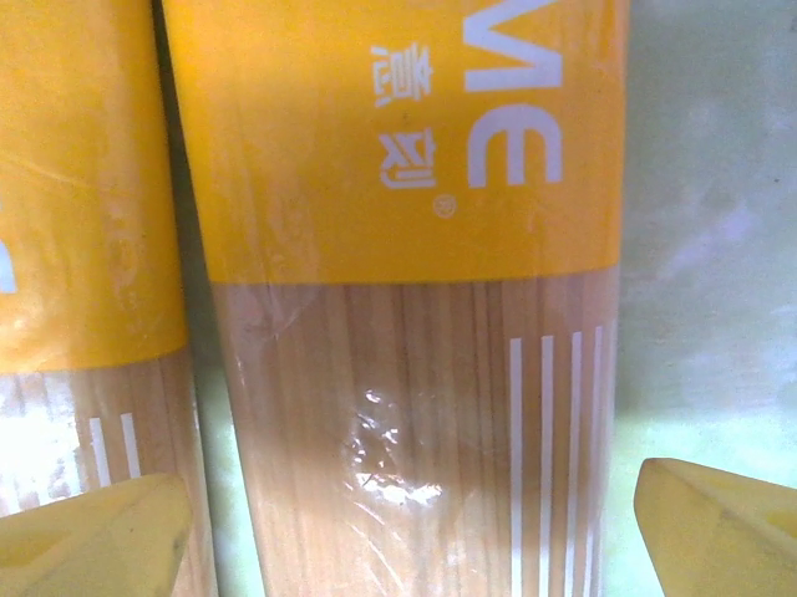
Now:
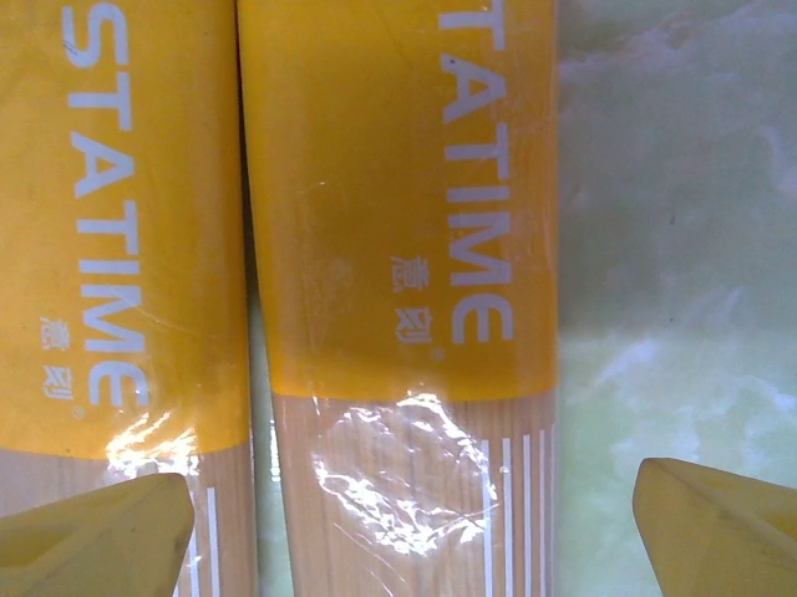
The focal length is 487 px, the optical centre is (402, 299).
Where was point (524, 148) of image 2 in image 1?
out of view
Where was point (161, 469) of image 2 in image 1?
[50, 387]
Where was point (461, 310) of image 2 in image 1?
[482, 132]
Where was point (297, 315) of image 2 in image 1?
[233, 157]
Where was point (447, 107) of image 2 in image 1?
out of view
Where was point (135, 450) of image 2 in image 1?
[5, 359]
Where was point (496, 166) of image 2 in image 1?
out of view
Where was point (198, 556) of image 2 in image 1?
hidden
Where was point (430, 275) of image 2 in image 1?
[433, 75]
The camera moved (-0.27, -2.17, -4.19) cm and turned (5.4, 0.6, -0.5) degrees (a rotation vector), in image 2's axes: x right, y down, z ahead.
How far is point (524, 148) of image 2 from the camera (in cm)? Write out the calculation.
Match in image 1: out of view, so can't triangulate
Depth ≈ 11.7 cm
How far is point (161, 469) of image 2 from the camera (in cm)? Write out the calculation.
Match in image 1: (50, 387)
Lens distortion: small
Without the rotation = (50, 387) rotated by (-5.4, -0.6, 0.5) degrees = (33, 433)
Parallax in x = 33 - 161 = -128 px
Pixels from centre = 33 - 402 = -369 px
Depth = (focal length * move right - pixels from centre * move ahead) / parallax = (487 * (-0.27) - (-369) * (-4.19)) / (-128) = (-131.49 - 1546.11) / (-128) = -1677.6 / (-128) = 13.1 cm
